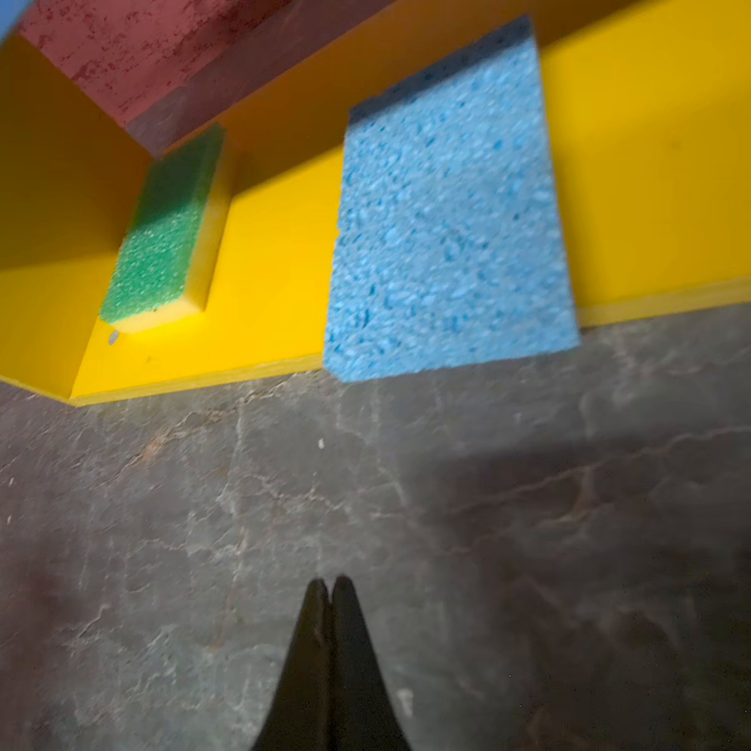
Q: Dragging a cursor across the photo from the right edge to the left edge, which would it pass first, the scourer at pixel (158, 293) or the light blue foam sponge?
A) the scourer B) the light blue foam sponge
A: B)
Q: If the lens is focused on the scourer, should I tell the photographer to turn the focus farther or nearer to sharpen the light blue foam sponge?
A) nearer B) farther
A: A)
Q: After a horizontal flip of the picture, would the light blue foam sponge sit further to the right or left than the scourer?
A) left B) right
A: A)
Q: If a flash went off at the camera, which object would its light reach last, the light blue foam sponge or the scourer?
A) the light blue foam sponge B) the scourer
A: B)
